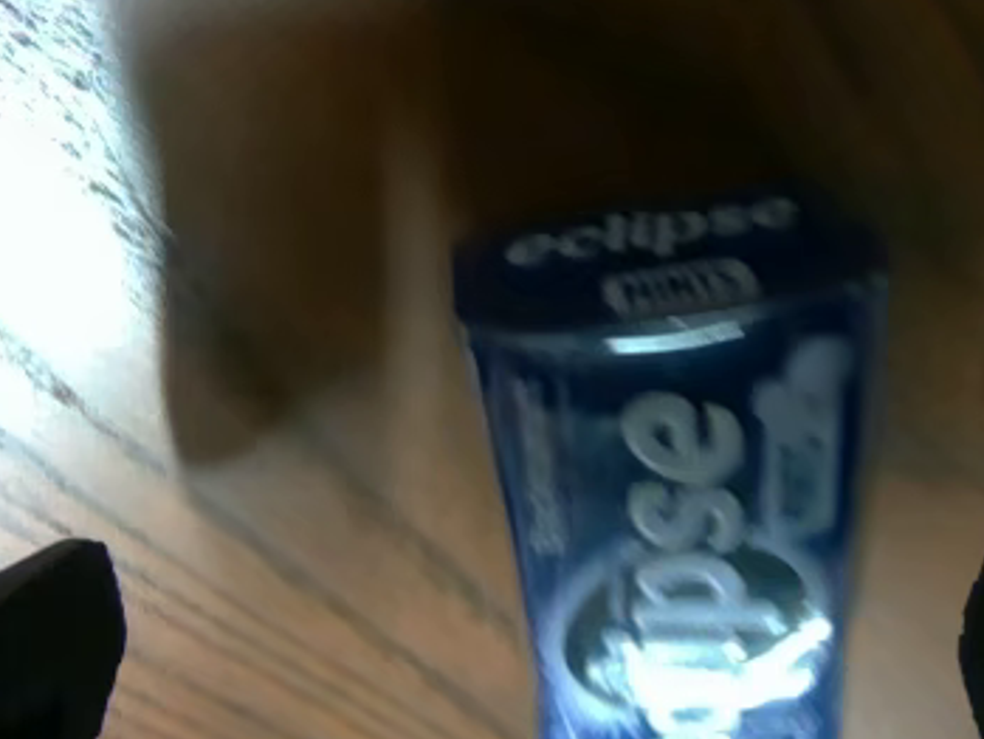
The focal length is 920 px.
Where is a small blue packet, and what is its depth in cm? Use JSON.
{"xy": [675, 322], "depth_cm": 7.6}
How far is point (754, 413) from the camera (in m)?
0.080
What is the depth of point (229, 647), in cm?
12.2
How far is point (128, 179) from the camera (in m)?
0.090
